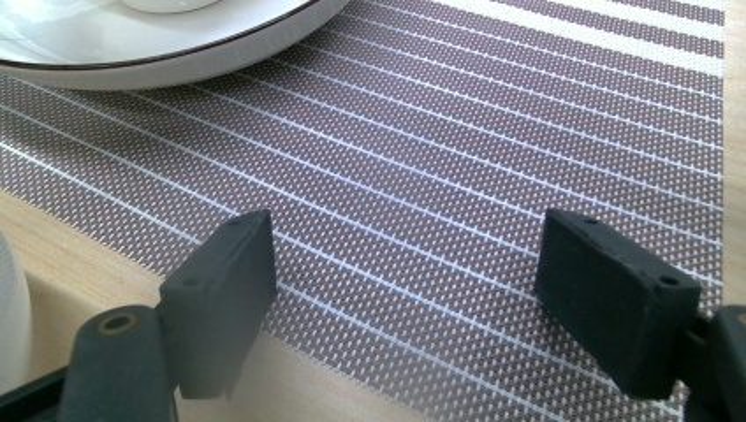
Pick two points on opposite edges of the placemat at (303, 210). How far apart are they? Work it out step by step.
Physical span: about 20.9 cm
Opposite edges: (46, 210), (722, 210)
Span in pixels = 722 - 46 = 676 px
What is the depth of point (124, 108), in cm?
14.0
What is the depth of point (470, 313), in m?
0.101
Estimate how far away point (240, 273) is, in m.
0.068
